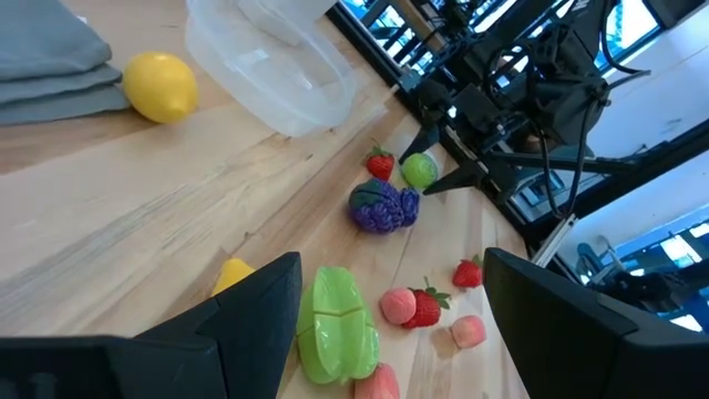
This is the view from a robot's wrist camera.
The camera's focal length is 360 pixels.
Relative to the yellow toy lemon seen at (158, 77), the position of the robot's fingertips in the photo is lower.
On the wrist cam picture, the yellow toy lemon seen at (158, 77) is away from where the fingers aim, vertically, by 5.4 cm up.
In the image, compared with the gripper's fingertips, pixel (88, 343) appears lower.
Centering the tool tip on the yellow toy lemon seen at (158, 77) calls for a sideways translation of 13.4 cm left.
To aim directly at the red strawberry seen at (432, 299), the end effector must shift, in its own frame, down.
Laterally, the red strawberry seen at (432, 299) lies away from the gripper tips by 5.5 cm right.
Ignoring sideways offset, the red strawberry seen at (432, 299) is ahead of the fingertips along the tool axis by 17.2 cm.
